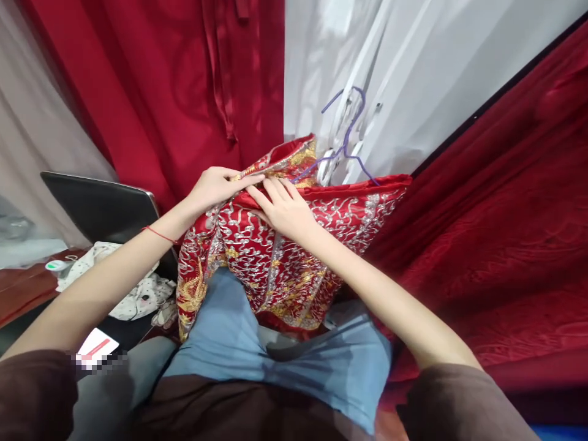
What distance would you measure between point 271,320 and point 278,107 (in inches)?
43.45

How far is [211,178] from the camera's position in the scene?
0.270 metres

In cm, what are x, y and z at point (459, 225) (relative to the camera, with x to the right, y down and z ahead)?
(26.1, 1.1, 35.4)

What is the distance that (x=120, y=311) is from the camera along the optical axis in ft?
1.557

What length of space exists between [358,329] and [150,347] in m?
0.489

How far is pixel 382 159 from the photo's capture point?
625mm

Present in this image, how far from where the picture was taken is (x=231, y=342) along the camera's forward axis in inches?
16.66

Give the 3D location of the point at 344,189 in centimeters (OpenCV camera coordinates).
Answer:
(8.9, -7.6, 37.4)

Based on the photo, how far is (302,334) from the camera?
924 millimetres

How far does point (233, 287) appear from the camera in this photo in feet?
1.828

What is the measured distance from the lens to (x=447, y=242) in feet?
1.227

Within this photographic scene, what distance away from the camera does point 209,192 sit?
0.256m

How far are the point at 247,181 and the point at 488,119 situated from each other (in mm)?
445

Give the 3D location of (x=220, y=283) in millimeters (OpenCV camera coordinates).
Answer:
(-216, 243, 531)

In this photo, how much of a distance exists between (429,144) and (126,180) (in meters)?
0.783

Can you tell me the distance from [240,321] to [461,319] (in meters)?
0.444

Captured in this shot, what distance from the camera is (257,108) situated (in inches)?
17.38

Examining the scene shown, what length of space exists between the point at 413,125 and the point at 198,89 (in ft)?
1.686
